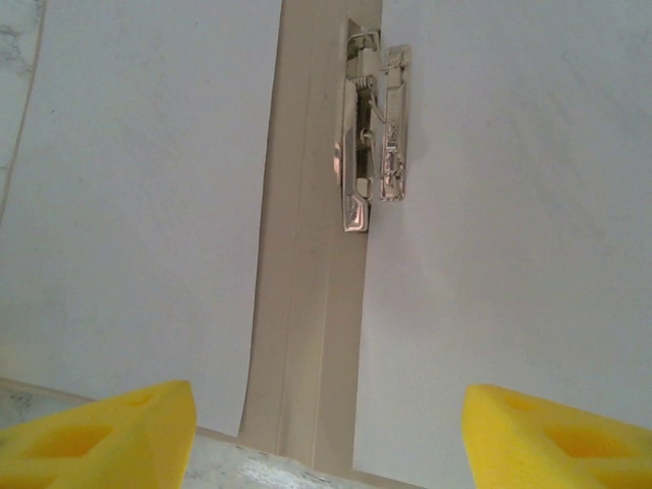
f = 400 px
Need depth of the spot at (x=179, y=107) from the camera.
about 235 millimeters
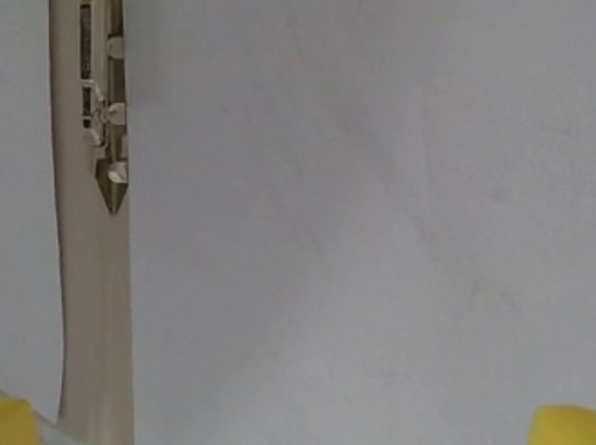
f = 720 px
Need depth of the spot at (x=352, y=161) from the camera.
about 208 millimeters
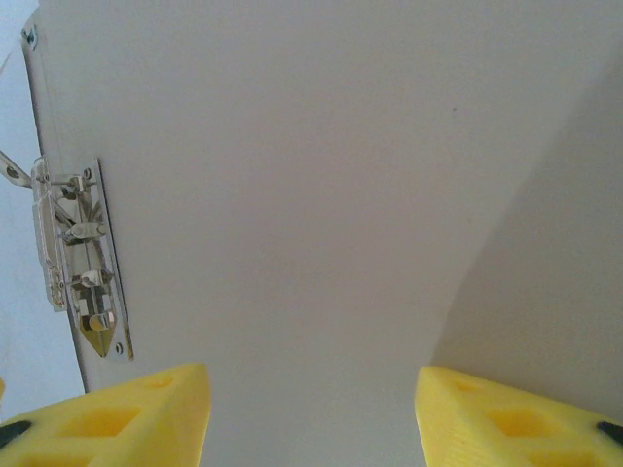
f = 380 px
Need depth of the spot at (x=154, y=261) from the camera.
about 166 millimeters
